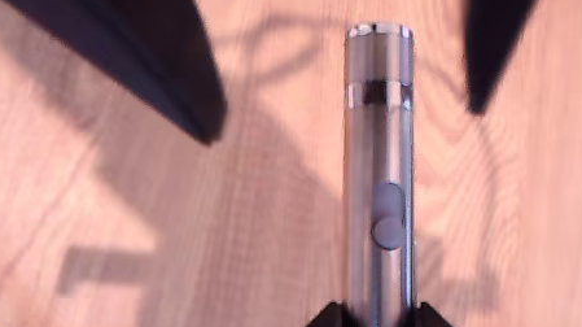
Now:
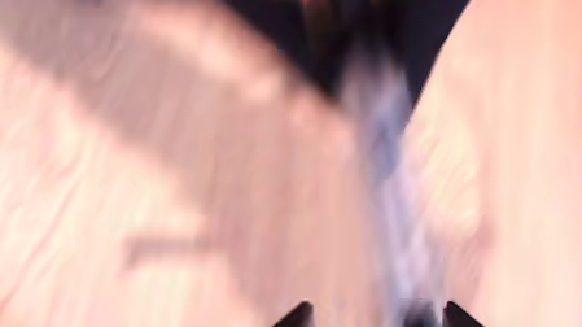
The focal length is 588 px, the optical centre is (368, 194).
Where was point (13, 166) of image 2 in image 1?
[26, 122]
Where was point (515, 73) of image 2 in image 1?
[563, 41]
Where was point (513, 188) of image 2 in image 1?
[554, 166]
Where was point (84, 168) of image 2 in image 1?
[99, 126]
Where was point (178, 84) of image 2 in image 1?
hidden
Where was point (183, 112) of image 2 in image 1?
hidden
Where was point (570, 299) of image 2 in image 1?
out of view
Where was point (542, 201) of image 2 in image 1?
out of view
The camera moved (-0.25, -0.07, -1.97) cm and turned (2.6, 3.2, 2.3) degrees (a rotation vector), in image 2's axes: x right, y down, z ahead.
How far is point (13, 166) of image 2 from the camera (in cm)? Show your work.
Match in image 1: (26, 122)
Lens distortion: small
Corrected for the turn = (26, 122) rotated by (-2.6, -3.2, -2.3) degrees = (-20, 162)
Shift in x = -20 − 13 = -33 px
Pixels from centre = -20 − 368 = -388 px
Depth = (focal length × move right − pixels from centre × move ahead) ÷ shift = (588 × (-0.25) − (-388) × (-1.97)) ÷ (-33) = (-147 − 764.36) ÷ (-33) = -911.36 ÷ (-33) = 27.6 cm
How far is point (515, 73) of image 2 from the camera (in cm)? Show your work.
Match in image 1: (563, 41)
Lens distortion: small
Corrected for the turn = (563, 41) rotated by (-2.6, -3.2, -2.3) degrees = (520, 65)
Shift in y = 65 − 73 = -8 px, too small to triangulate
Depth by eye ≈ 38.0 cm
